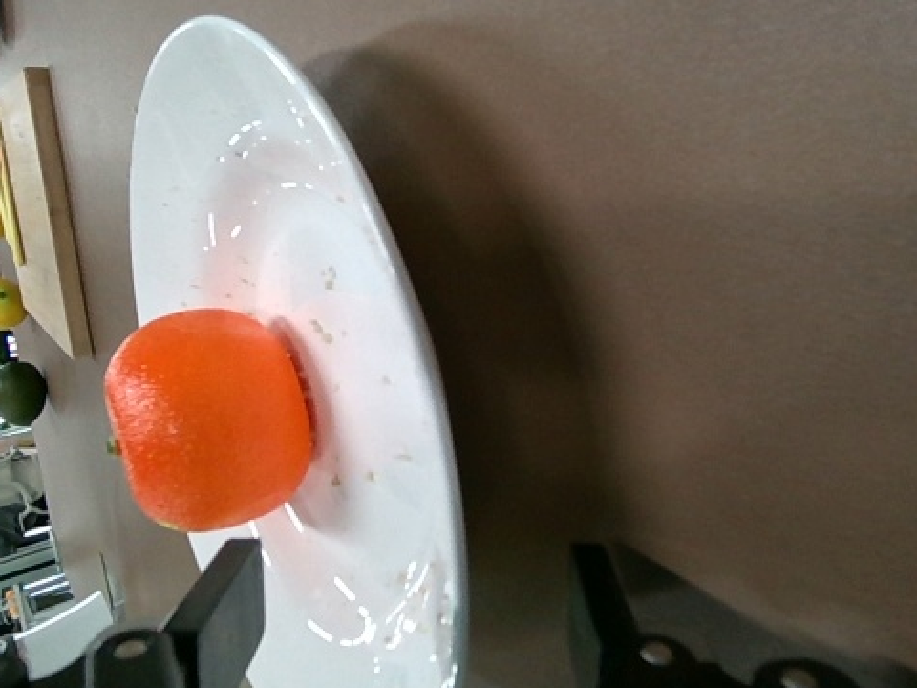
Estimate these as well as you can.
Question: If every pixel's y were replaced by height minus y, which side would the cutting board at 48,276 land on, right or left?
Answer: Left

Question: Would the plate at 256,213 get closer to the centre if the camera's view shifted left?
Answer: Yes

